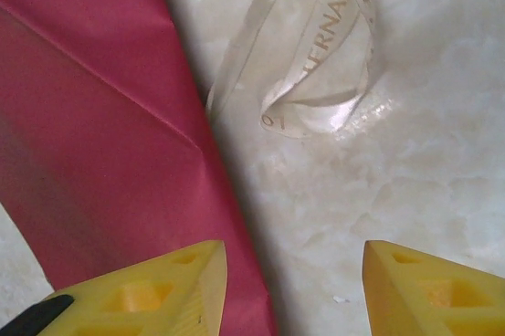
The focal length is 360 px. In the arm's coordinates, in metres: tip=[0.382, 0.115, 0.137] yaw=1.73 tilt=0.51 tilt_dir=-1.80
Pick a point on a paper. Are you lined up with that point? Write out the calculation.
Paper: pixel (100, 128)
Going straight down, the gripper lands at: (397, 132)
Gap right in the picture ~ -0.193 m
Gap up in the picture ~ -0.011 m
Picture right, in the arm's axes = (cos(yaw), sin(yaw)) = (cos(1.73), sin(1.73)) = (-0.159, 0.987)
Picture up, in the arm's axes = (-sin(yaw), cos(yaw)) = (-0.987, -0.159)
Move = gap right * picture right + gap up * picture up = -0.193 * (-0.159, 0.987) + (-0.011) * (-0.987, -0.159) = (0.042, -0.189) m
Goal = tip + move = (0.382, 0.115) + (0.042, -0.189) = (0.424, -0.074) m
Distance to move = sqrt(0.042**2 + (-0.189)**2) = 0.194 m
Lined up (within 0.02 m)? 0.194 >= 0.02, so no
